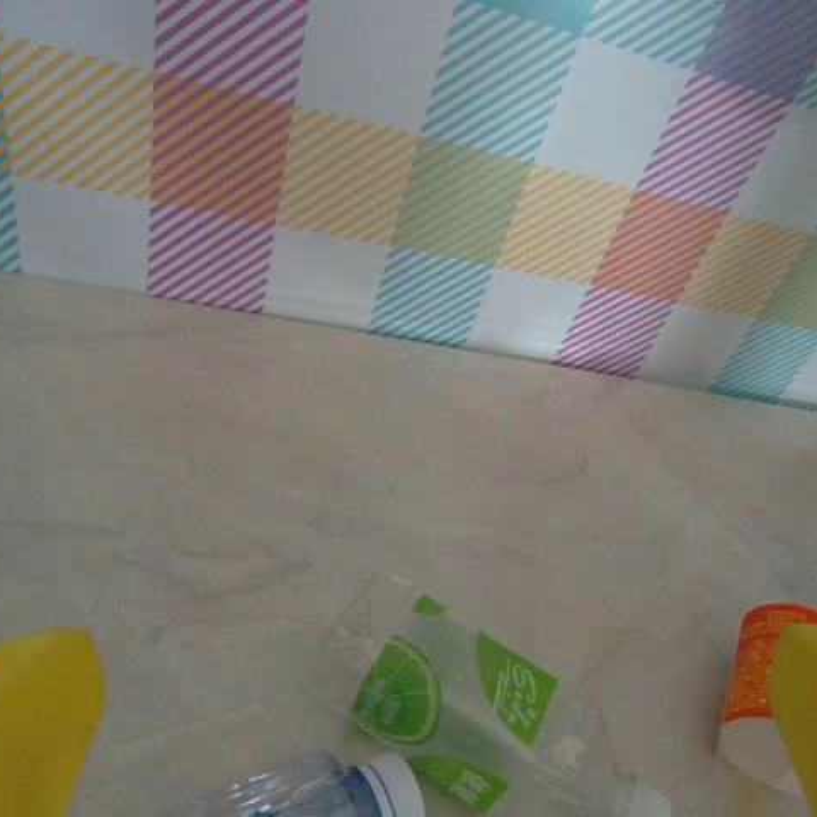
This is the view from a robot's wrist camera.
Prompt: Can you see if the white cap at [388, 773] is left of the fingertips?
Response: Yes.

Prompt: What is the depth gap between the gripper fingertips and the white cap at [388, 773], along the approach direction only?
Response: Still 0.102 meters.

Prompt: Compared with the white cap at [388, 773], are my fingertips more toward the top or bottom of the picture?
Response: The fingertips are nearer the top of the picture than the white cap at [388, 773].

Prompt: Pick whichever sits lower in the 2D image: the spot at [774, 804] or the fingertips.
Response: The spot at [774, 804] is lower in the 2D image.

